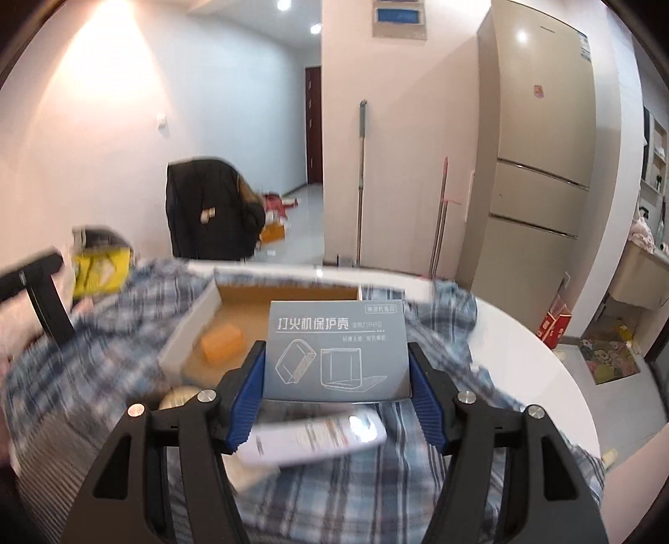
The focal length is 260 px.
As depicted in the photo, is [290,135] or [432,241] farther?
[290,135]

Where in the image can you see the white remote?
[313,437]

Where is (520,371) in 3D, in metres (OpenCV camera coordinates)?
(0.271, 0.133, 0.282)

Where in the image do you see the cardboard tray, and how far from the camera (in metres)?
(192, 330), 0.326 metres

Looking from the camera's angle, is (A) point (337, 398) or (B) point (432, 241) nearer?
(A) point (337, 398)

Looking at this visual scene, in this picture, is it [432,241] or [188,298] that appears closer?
[188,298]

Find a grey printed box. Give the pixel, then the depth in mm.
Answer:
(336, 349), 108 mm

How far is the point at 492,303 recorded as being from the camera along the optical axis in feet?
3.72

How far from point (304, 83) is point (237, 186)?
11.124 ft

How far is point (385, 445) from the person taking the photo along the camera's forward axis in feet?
0.71

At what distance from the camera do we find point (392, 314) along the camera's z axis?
11.6 centimetres

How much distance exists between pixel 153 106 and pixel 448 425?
2.29 metres

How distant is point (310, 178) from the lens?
4.27m

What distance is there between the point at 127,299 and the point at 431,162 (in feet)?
5.03

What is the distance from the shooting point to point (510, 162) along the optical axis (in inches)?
31.12

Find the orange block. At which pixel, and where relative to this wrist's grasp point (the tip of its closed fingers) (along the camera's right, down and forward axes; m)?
(221,341), offset (-0.151, 0.047, 0.186)

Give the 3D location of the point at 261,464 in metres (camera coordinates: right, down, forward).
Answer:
(-0.063, 0.161, 0.175)

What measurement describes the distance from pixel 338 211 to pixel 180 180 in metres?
1.03

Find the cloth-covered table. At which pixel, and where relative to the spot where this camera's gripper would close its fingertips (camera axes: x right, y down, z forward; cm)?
[523, 335], offset (32.0, 5.8, 21.2)

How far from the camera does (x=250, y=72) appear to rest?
2.14 meters

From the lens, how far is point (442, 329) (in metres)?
0.34

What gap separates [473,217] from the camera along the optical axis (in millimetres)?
1246
